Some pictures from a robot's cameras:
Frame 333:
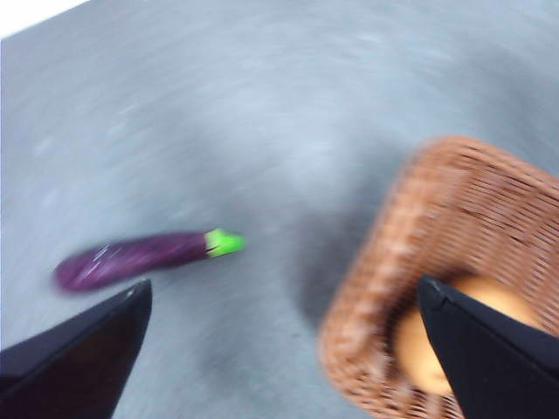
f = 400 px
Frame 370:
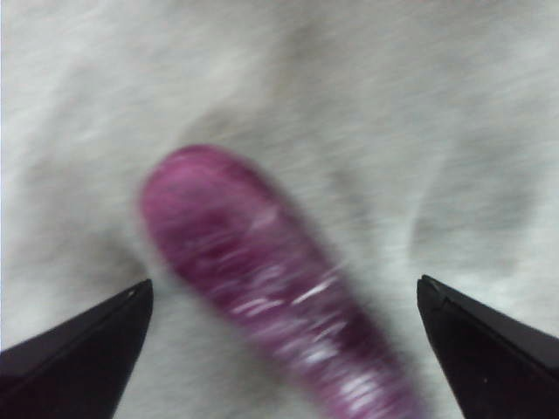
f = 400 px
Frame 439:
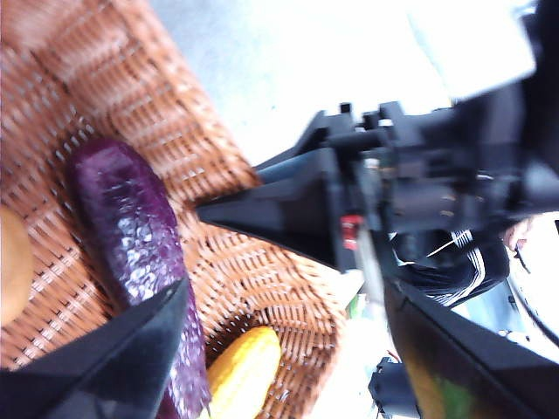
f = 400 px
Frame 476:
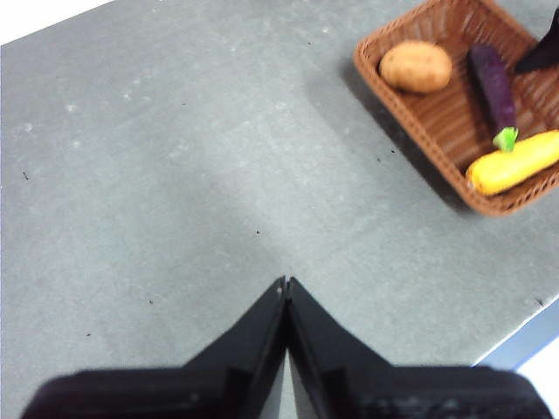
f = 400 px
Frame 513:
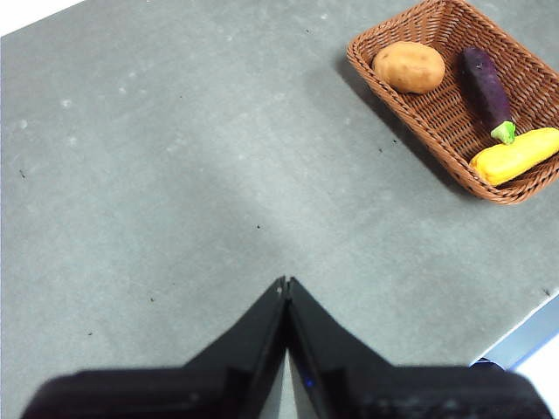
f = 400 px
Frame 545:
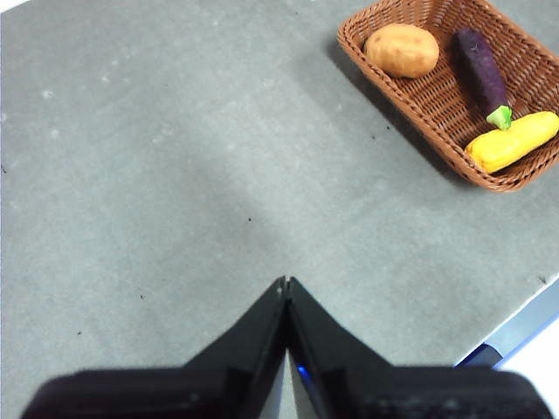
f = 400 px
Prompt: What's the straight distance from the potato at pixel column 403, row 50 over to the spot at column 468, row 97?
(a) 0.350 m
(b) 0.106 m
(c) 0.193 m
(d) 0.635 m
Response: b

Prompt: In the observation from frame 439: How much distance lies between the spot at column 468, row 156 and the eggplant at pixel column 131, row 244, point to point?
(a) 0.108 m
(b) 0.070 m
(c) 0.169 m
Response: c

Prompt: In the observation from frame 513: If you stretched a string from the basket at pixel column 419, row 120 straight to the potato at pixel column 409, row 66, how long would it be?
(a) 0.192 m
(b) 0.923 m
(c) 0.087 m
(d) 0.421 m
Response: c

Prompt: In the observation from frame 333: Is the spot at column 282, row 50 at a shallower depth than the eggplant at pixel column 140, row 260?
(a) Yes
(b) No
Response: b

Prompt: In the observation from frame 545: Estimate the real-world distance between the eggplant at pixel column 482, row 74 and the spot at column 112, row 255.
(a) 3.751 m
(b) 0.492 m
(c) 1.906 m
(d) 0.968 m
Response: b

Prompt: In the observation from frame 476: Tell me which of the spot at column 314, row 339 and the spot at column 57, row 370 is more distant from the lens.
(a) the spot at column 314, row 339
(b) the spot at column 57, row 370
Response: b

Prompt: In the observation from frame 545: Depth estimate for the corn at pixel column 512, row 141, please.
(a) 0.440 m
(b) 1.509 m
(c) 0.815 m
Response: a

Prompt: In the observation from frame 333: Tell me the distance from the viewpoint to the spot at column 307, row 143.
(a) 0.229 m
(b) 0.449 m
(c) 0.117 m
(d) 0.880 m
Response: b

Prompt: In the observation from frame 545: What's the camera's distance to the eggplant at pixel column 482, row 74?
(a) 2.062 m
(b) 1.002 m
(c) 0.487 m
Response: c

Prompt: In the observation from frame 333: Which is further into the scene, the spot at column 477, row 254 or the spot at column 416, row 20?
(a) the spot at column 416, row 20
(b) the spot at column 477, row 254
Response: a

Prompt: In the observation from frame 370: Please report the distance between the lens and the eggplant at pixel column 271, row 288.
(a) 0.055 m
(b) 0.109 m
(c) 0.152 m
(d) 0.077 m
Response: b

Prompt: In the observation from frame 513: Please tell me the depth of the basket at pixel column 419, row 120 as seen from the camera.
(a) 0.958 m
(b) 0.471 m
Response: b

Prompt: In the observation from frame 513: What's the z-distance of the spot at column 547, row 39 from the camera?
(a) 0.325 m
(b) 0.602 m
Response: b

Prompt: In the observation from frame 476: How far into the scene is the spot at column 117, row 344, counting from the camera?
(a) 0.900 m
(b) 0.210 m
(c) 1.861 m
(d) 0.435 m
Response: d

